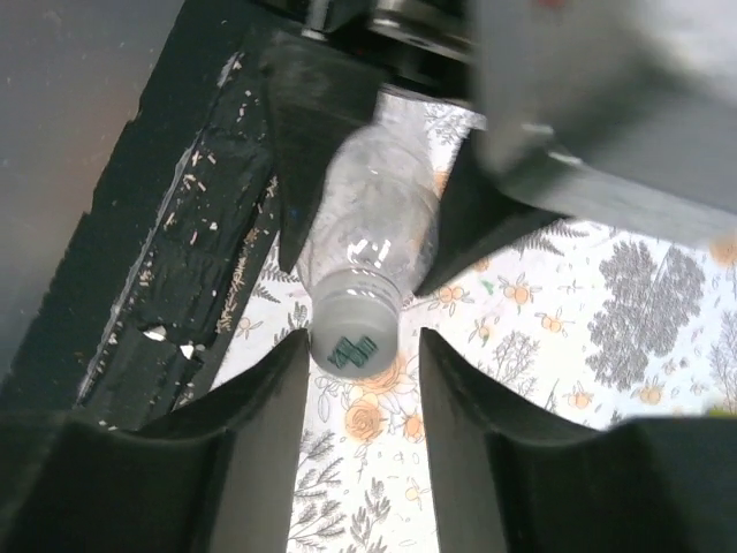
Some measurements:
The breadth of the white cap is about 0.03 m.
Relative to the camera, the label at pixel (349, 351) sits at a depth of 0.15 m.
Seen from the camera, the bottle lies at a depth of 0.16 m.
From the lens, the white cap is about 0.14 m away.
